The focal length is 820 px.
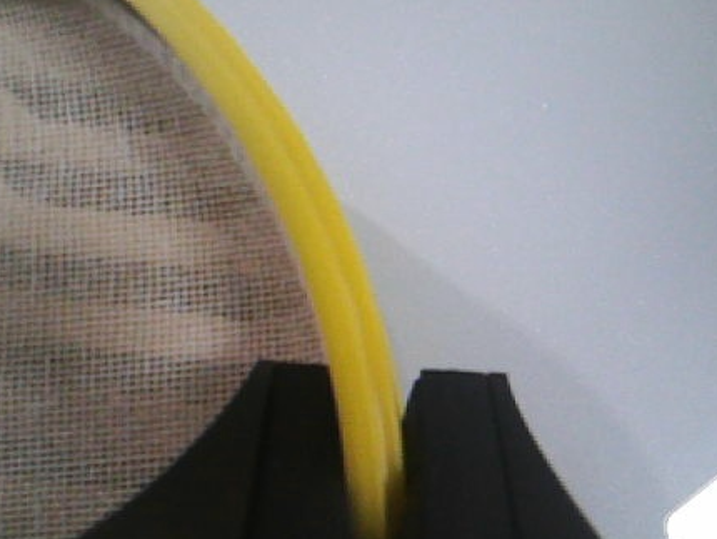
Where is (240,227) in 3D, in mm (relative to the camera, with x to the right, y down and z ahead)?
(-22, -8, 151)

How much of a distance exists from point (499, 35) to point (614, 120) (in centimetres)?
4.5

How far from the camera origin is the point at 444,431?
0.100m

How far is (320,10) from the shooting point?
10.20 inches

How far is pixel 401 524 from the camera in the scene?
0.300 feet

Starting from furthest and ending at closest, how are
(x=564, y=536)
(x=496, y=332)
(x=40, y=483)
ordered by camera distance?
(x=496, y=332)
(x=40, y=483)
(x=564, y=536)

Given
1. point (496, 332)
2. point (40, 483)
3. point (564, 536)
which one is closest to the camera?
point (564, 536)

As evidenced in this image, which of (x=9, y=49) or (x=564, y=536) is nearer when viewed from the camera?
(x=564, y=536)

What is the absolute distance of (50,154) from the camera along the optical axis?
6.14 inches

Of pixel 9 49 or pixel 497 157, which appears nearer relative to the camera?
pixel 9 49

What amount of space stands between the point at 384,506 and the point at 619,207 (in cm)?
17.0

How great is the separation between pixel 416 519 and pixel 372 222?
16.3 centimetres

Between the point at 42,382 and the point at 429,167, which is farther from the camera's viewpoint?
the point at 429,167

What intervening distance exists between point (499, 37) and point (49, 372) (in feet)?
0.559

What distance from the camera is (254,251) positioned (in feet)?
0.492

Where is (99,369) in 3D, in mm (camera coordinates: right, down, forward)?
(-47, 18, 150)

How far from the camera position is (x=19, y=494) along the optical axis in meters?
0.147

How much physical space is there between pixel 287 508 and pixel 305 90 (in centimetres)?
18.6

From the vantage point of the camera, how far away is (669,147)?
24.4 cm

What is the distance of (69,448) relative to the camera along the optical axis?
14.8 centimetres

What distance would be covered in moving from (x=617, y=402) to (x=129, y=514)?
177mm

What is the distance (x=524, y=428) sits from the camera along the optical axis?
0.102 m

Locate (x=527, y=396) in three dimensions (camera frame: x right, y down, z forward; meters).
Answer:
(0.048, 0.036, 0.230)
